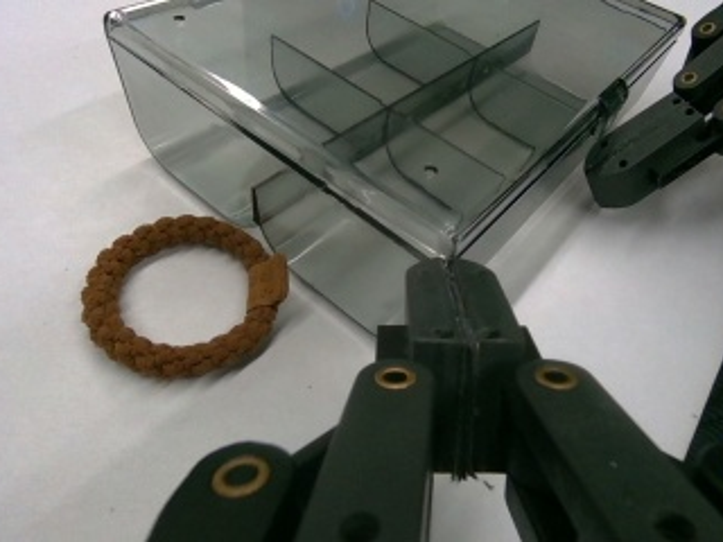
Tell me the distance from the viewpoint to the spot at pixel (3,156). 17.3 centimeters
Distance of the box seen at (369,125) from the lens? 17.0 centimeters
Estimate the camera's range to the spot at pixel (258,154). 12.7 centimeters
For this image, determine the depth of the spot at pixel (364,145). 17.3 centimeters
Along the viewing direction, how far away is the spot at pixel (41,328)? 13.6 centimeters
